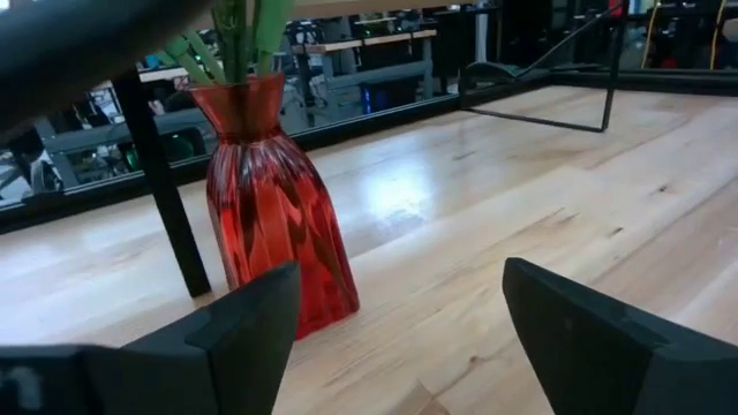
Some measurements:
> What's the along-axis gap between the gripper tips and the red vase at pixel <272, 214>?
Around 39 millimetres to go.
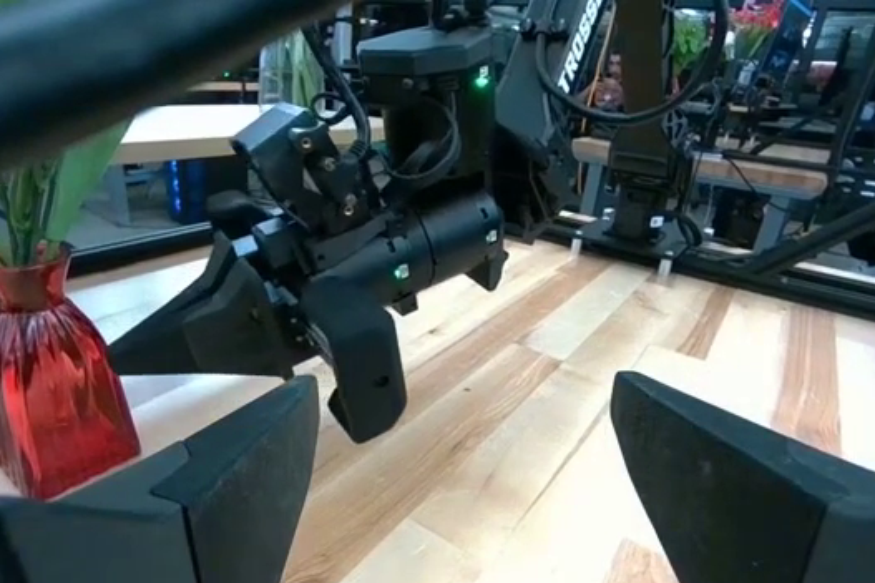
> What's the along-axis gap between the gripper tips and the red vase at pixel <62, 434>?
Around 114 millimetres to go.
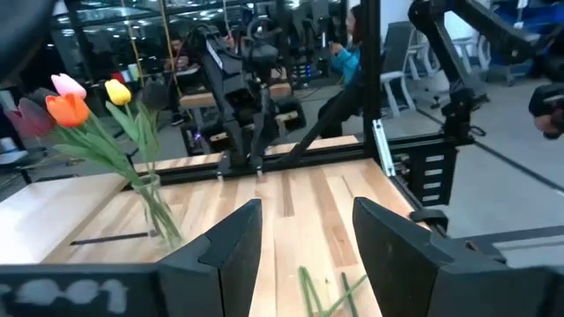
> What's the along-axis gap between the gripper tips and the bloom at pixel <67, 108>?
Around 262 millimetres to go.
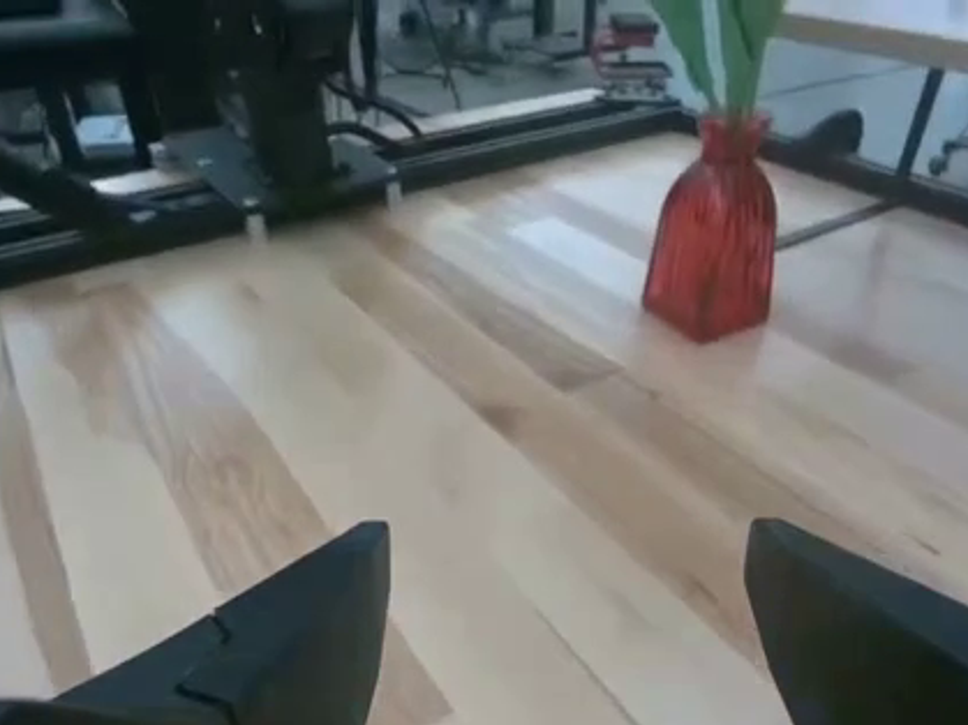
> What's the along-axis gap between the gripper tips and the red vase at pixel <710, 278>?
Around 292 millimetres to go.
